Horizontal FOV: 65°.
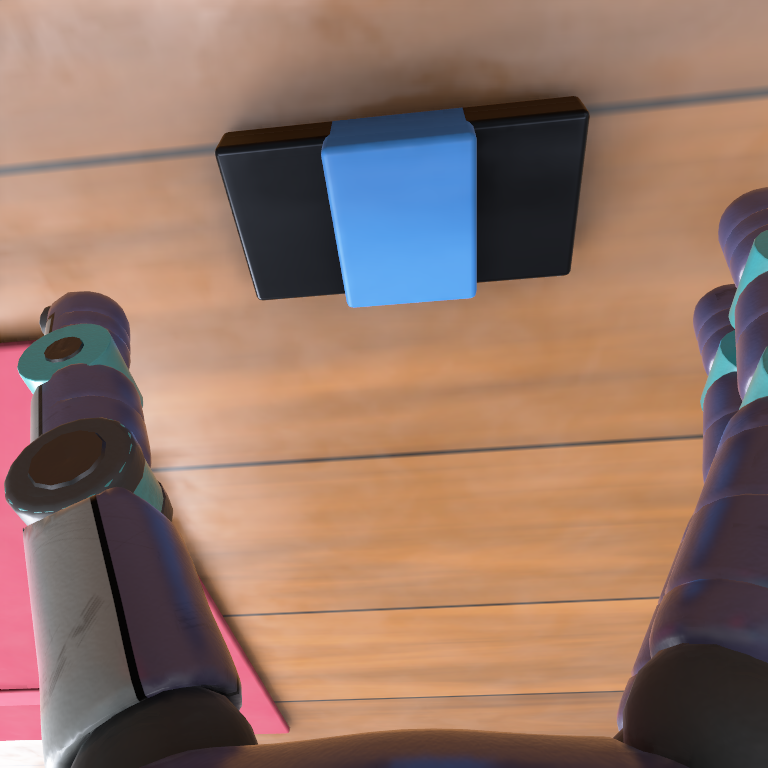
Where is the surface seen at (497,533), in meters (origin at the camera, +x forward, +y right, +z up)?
(0.306, 0.058, -0.076)

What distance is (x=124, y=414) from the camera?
0.092 meters

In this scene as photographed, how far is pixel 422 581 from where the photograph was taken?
0.338 metres

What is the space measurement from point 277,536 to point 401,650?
0.149 metres

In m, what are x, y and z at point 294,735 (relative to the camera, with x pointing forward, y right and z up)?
(0.513, -0.077, -0.301)

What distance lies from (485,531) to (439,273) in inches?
6.73

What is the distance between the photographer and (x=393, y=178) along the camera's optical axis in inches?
6.18

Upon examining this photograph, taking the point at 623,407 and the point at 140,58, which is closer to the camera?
the point at 140,58

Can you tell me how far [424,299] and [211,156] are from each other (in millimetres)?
75

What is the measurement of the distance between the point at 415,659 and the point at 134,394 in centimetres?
36.5

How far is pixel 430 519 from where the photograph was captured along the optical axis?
0.298 metres

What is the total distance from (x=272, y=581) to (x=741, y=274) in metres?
0.302

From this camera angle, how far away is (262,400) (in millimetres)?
243

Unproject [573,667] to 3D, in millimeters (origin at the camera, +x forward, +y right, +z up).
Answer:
(415, 131, -196)

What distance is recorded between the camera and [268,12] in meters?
0.151

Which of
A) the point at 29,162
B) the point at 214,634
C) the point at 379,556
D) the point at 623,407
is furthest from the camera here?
the point at 379,556

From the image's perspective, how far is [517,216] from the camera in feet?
0.566

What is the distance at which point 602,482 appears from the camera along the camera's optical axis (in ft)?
0.908

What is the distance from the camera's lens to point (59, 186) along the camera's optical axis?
0.182 metres

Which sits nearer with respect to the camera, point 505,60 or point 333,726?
point 505,60

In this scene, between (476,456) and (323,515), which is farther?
(323,515)

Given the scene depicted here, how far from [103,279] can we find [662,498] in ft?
0.847

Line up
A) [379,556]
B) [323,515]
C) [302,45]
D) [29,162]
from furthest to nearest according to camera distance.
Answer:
[379,556] > [323,515] > [29,162] > [302,45]
